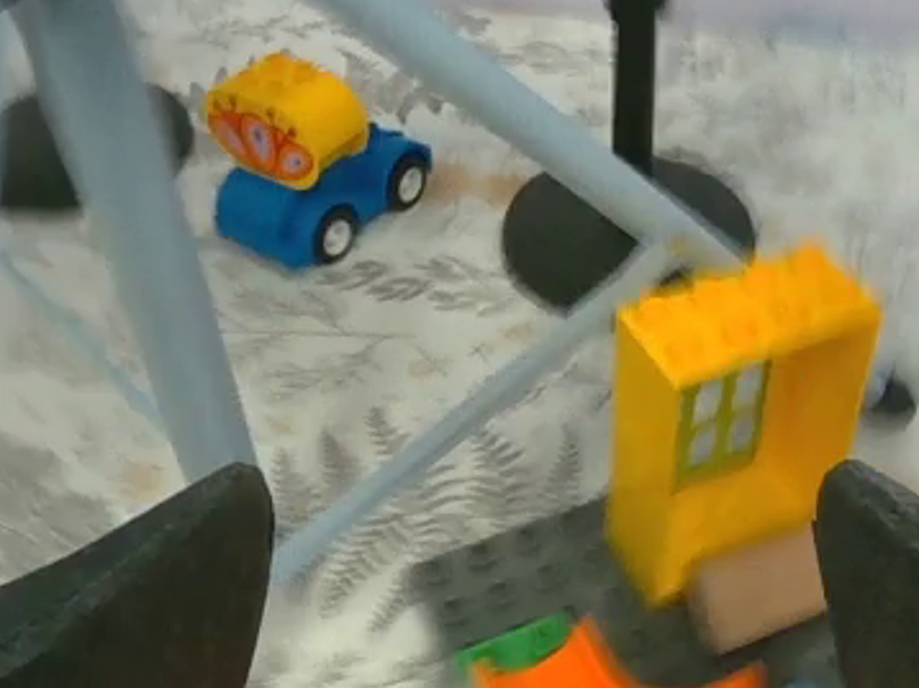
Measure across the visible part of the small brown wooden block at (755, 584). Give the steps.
Actual size ≈ 2.5 cm
Edges: (743, 548), (771, 631)
Size in pixels = √((771 − 743)² + (631 − 548)²) = 88 px
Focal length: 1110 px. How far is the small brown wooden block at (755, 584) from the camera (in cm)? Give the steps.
Distance = focal length × actual size ÷ size in pixels = 1110 × 2.5 ÷ 88 = 31.5 cm
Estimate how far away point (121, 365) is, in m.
0.436
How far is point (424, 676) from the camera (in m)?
0.335
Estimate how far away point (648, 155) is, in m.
0.454
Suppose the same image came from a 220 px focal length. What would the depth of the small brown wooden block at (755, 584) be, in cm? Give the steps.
Distance = focal length × actual size ÷ size in pixels = 220 × 2.5 ÷ 88 = 6.2 cm
